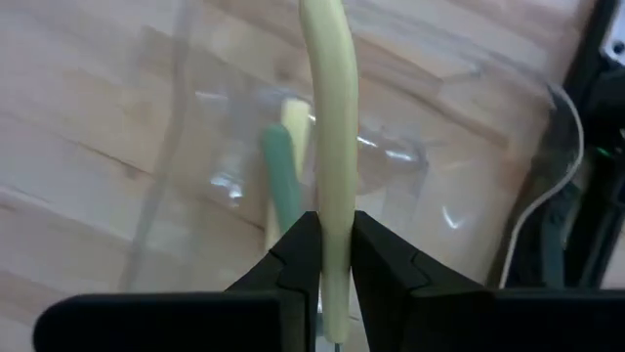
In this image, which is closer: the pale yellow-handled utensil at pixel x=330, y=137 or the surface at x=422, y=165? Answer in JSON.

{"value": "pale yellow-handled utensil at pixel x=330, y=137"}

Which is closer to the camera if you compare the surface at x=381, y=281 and the surface at x=91, y=185? Answer in JSON.

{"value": "surface at x=381, y=281"}

What's the straight distance from the surface at x=293, y=79 over to the pale yellow-handled utensil at pixel x=330, y=137? Report lengths in cm. Answer in JSON.

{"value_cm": 14.2}

From the camera's point of view, which is nearer: the surface at x=47, y=110 or the surface at x=570, y=37? Answer in JSON.

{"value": "surface at x=47, y=110"}

Camera-to-surface at x=293, y=79 range? Report lengths in cm. Answer in JSON.

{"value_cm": 22.8}

What's the depth to the surface at x=132, y=67? Report lengths in cm. Answer in JSON.

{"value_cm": 21.3}

The surface at x=381, y=281 is how far from the surface at x=91, y=185? Report lengths in cm. Answer in JSON.

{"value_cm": 21.5}

